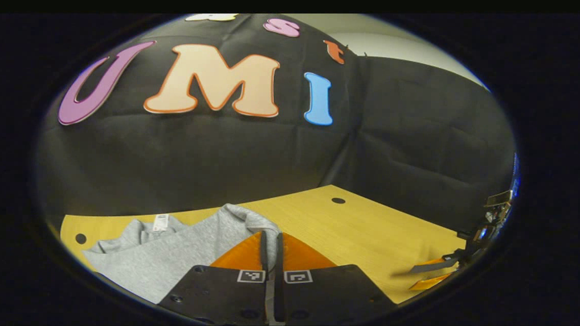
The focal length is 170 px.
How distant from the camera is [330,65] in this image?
21.96 inches

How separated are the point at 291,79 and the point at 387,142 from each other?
0.588 meters

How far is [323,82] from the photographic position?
55.4 cm

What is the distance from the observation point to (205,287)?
0.142 feet

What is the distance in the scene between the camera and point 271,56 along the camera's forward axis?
414mm

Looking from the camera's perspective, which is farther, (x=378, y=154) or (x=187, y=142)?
(x=378, y=154)

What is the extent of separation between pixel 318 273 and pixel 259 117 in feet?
1.515

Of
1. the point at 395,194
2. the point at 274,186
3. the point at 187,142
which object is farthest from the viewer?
the point at 395,194

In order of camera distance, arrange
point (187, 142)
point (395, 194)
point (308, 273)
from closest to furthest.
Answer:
point (308, 273) → point (187, 142) → point (395, 194)

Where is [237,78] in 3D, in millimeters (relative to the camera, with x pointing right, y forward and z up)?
(-135, 373, 266)

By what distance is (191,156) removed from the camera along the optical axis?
15.69 inches

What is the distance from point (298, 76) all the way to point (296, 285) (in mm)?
592

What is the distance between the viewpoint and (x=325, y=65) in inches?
21.49

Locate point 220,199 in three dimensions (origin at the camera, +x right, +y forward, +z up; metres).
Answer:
(-0.218, 0.465, -0.129)

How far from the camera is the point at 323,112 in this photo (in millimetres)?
587

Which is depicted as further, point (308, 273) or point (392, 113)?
point (392, 113)

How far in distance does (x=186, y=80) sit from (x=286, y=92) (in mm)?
300

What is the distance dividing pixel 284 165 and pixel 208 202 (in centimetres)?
28.3

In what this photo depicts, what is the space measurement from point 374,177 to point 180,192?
2.636ft

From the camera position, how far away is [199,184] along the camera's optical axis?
43.0cm

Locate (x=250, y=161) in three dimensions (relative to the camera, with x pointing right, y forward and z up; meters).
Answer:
(-0.118, 0.478, 0.006)

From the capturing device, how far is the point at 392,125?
750mm

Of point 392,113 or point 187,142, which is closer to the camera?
point 187,142
